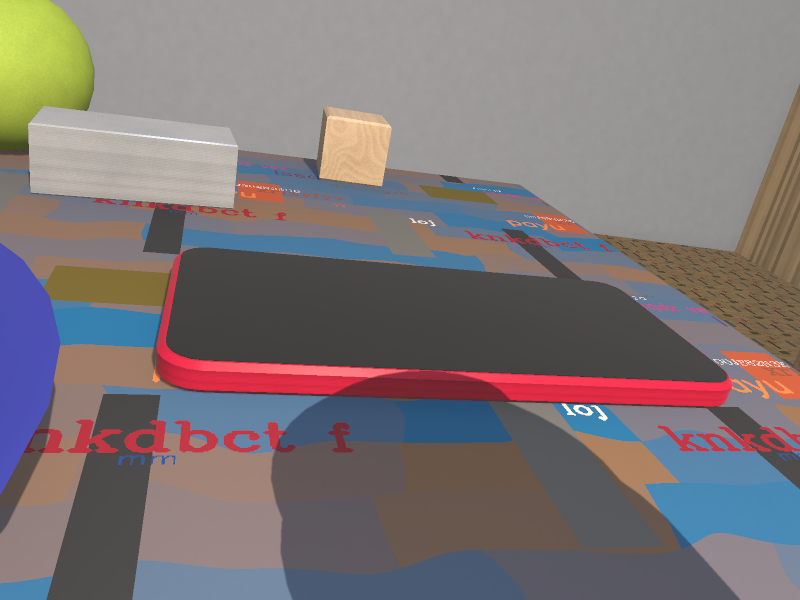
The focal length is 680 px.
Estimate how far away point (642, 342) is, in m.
0.205
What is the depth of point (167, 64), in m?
3.367
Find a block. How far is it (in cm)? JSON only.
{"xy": [353, 147], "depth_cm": 35.0}
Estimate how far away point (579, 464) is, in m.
0.153
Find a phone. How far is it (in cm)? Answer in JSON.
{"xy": [418, 335], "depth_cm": 18.2}
